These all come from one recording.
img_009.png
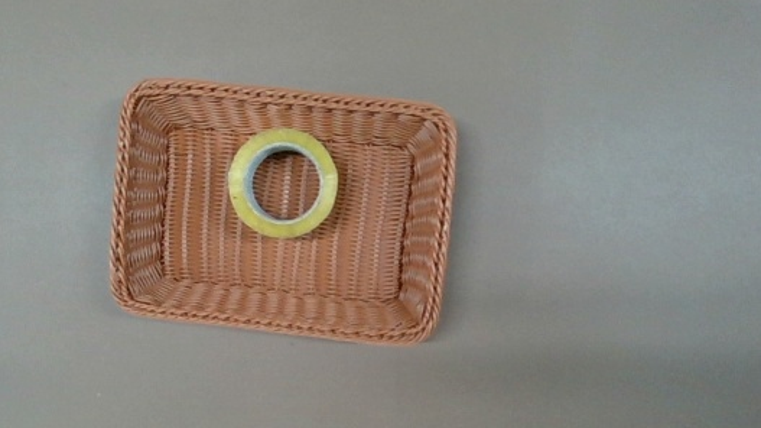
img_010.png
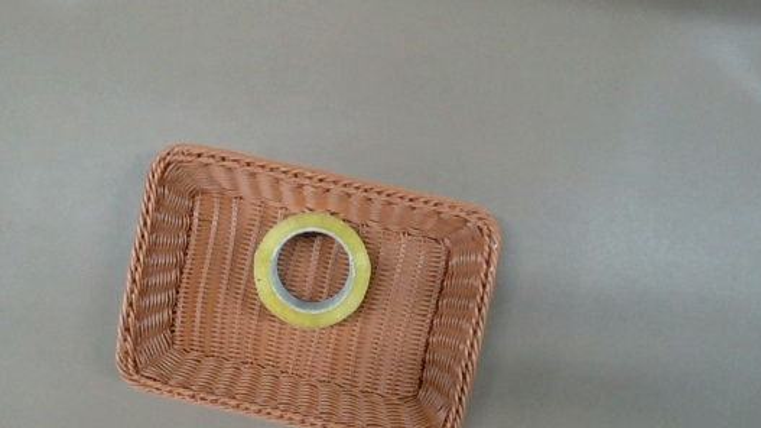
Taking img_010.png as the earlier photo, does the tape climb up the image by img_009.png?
yes
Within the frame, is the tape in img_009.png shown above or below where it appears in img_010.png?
above
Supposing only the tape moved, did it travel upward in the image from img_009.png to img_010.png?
no
